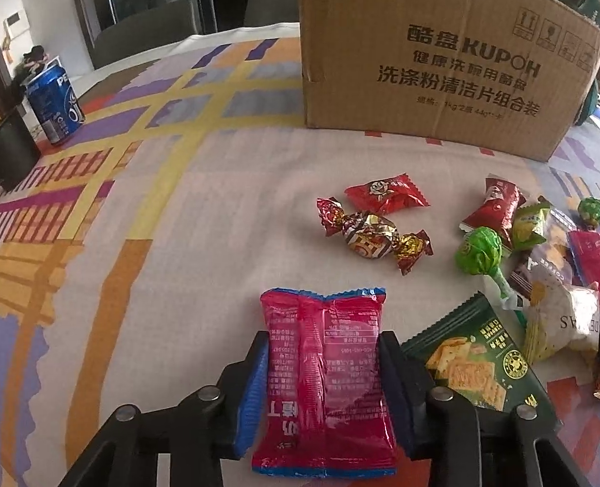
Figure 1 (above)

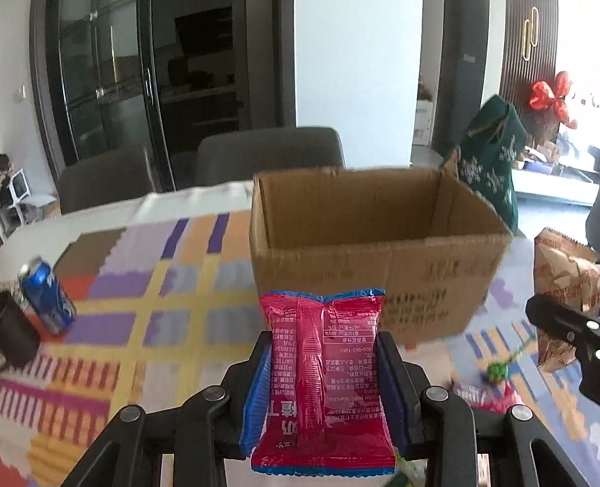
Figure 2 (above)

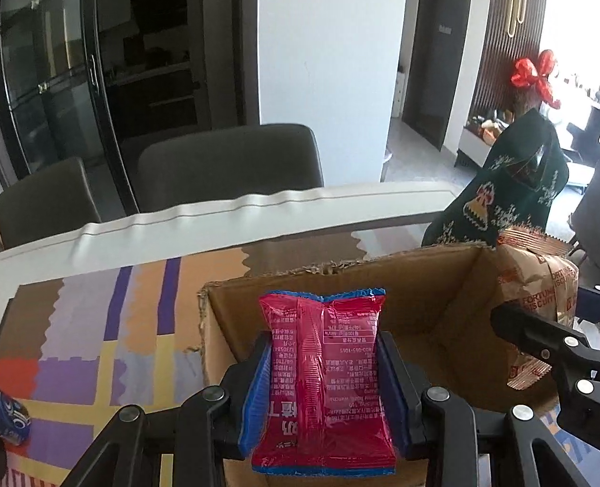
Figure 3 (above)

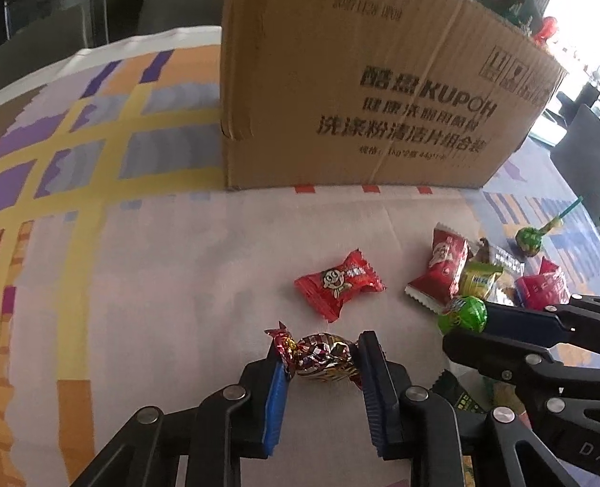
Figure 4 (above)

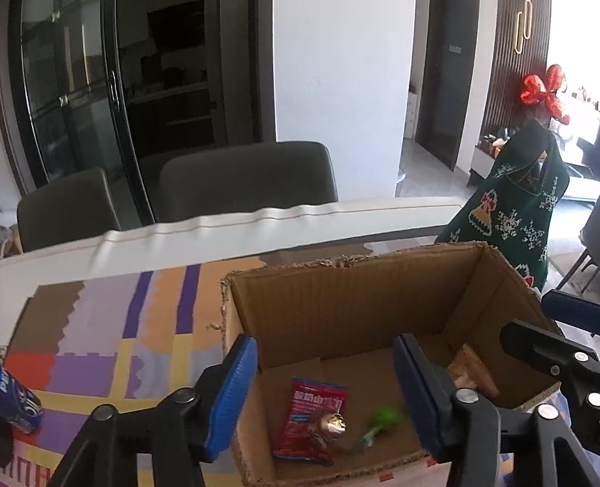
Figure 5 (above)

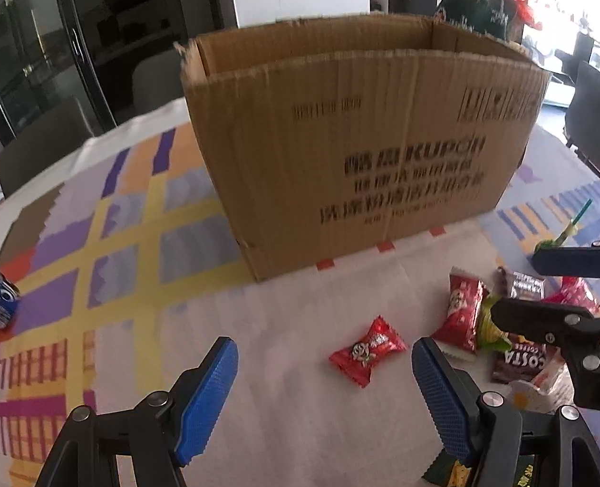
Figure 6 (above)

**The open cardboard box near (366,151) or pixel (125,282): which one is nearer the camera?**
the open cardboard box near (366,151)

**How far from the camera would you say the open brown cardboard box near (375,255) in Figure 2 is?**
20.9 cm

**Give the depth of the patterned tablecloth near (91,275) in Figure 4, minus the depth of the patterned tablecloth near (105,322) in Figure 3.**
-19.3 cm

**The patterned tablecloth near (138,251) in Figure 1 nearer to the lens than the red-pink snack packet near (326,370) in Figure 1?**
no

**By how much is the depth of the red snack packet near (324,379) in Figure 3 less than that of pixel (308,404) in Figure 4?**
2.5 cm

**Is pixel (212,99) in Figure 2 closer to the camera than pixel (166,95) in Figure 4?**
no

